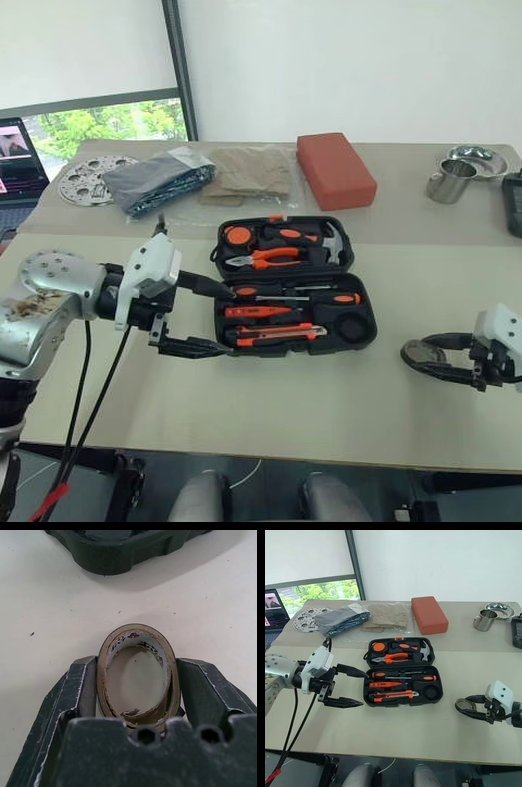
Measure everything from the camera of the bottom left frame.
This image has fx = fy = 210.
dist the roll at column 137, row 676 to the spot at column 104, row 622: 41 mm
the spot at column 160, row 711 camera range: 102 mm
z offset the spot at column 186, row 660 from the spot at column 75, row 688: 26 mm
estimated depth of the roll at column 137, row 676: 113 mm
